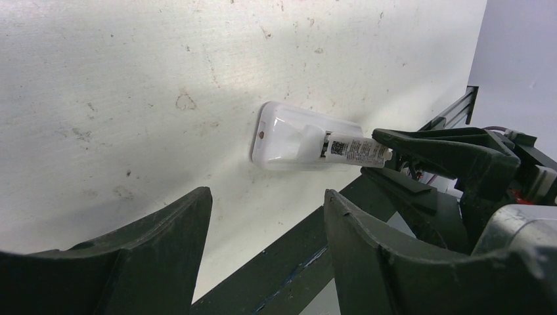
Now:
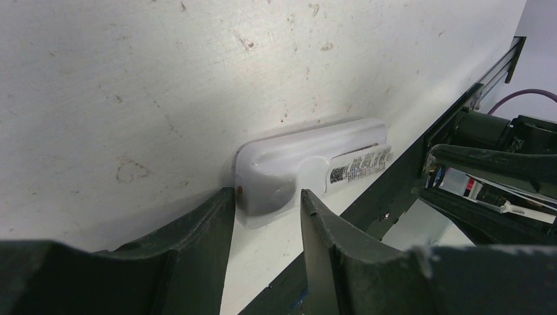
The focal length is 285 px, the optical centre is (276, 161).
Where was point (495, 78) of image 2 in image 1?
[456, 118]
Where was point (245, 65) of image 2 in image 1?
[264, 48]
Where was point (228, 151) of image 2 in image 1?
[247, 108]
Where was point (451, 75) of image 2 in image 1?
[416, 102]
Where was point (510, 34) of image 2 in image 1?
[464, 81]
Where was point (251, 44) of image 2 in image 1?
[269, 35]
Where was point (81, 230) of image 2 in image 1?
[147, 136]
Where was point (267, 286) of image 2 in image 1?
[263, 251]
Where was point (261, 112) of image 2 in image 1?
[271, 86]
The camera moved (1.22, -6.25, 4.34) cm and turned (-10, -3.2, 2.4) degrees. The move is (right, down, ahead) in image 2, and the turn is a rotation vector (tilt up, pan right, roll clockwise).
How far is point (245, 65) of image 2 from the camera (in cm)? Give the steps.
Match in image 1: (264, 48)
Lens distortion: small
With the camera's turn undone = (264, 48) rotated by (10, 3.2, -2.4) degrees = (273, -14)
Disparity in y = -14 - 65 = -79 px
Pixels from centre = -14 - 161 = -175 px
Depth = (focal length × move down - pixels from centre × move ahead) / disparity = (285 × (-6.25) - (-175) × 4.34) / (-79) = (-1781.25 - (-759.5)) / (-79) = -1021.75 / (-79) = 12.9 cm
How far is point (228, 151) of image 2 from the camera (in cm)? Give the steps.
Match in image 1: (247, 108)
Lens distortion: small
With the camera's turn undone = (247, 108) rotated by (10, 3.2, -2.4) degrees = (259, 56)
Disparity in y = 56 - 151 = -95 px
Pixels from centre = 56 - 161 = -105 px
Depth = (focal length × move down - pixels from centre × move ahead) / disparity = (285 × (-6.25) - (-105) × 4.34) / (-95) = (-1781.25 - (-455.7)) / (-95) = -1325.55 / (-95) = 14.0 cm
